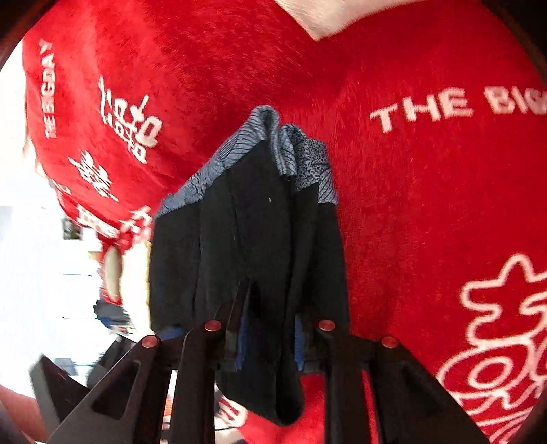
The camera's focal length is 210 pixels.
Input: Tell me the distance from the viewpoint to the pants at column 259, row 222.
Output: 115 mm.
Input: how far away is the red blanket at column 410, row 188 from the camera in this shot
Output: 117 mm.
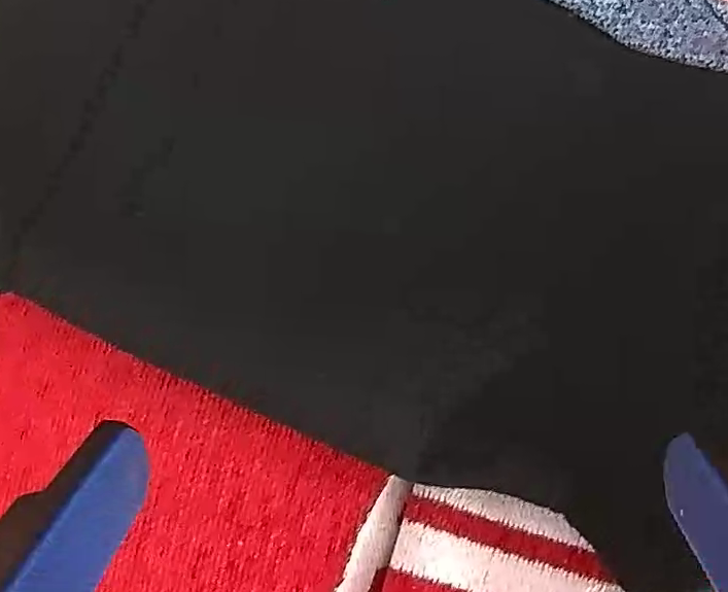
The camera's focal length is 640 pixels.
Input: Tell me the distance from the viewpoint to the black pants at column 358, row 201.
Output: 172 mm.
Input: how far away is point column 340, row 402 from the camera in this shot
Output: 159 mm.
